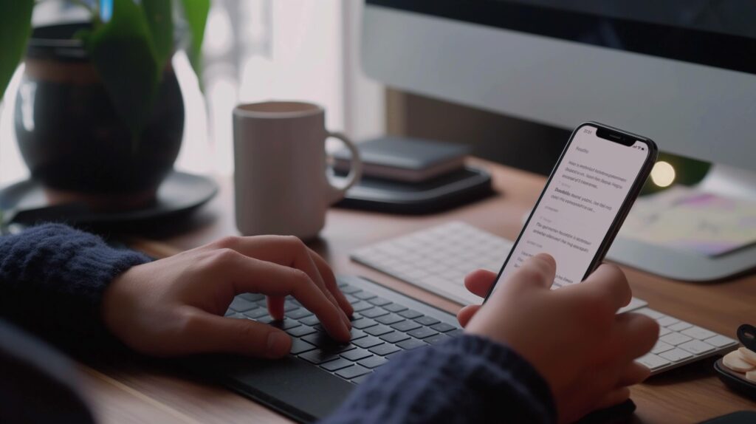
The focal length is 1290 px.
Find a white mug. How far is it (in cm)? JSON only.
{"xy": [285, 168], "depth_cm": 95.5}
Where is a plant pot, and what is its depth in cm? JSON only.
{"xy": [91, 128], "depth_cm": 98.5}
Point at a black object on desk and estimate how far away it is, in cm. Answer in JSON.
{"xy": [418, 193], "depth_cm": 106.3}
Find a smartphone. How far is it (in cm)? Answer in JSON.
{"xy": [585, 201], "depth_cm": 77.7}
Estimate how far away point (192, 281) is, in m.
0.78
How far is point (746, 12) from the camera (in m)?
0.84
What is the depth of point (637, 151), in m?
0.77
